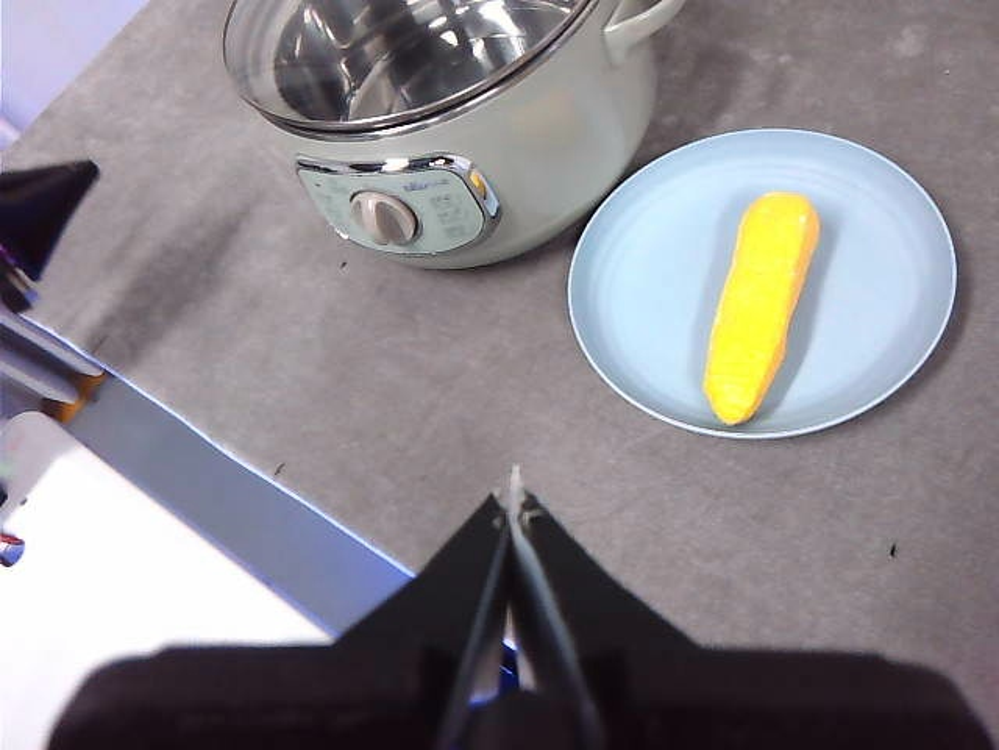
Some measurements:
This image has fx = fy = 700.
Q: Is the corn wider than a width of 1 cm? Return a boolean.
A: True
Q: If the robot picked up the corn, which horizontal direction would it need to carry it to reach the lidded steamer?
A: Left.
Q: Which 3D move takes the plate at (625, 297) to the corn at (760, 305), stated as camera left/right, up/down and forward/back distances?
A: 5.9 cm right, 1.1 cm down, 6.3 cm back.
Q: To bring the corn over to the lidded steamer, does the robot need to move it down or up in the image?
A: Up.
